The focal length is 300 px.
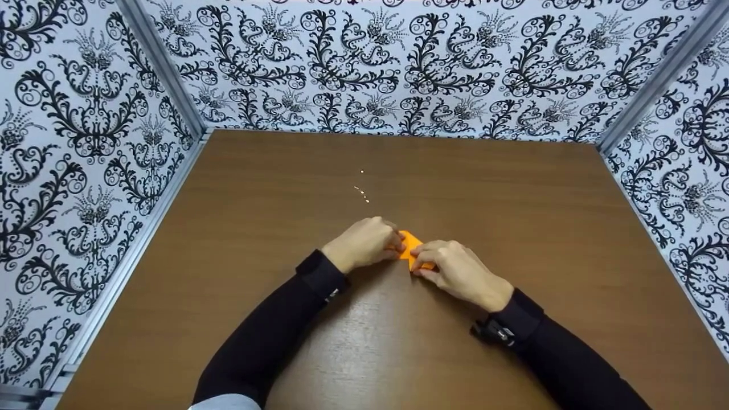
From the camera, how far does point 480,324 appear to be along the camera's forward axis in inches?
20.41

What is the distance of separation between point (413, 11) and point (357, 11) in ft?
0.383

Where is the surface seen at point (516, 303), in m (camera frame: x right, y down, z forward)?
(0.240, 0.157, 0.464)

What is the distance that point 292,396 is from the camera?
472mm

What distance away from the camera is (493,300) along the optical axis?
473 mm

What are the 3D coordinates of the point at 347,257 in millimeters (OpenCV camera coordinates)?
(-25, 92, 501)

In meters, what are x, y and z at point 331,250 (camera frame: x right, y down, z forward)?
(-0.052, 0.081, 0.504)

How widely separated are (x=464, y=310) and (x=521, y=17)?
60.9 centimetres

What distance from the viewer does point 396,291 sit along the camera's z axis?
57.5cm

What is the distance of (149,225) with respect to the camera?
74.1 centimetres

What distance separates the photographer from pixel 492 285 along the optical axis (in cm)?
48.3

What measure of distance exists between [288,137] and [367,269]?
51.3 centimetres

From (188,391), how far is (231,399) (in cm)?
8.0

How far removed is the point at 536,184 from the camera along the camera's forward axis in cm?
80.7

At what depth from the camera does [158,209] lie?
0.772 m

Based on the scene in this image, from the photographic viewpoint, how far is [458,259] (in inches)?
19.92

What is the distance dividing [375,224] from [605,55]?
26.05 inches
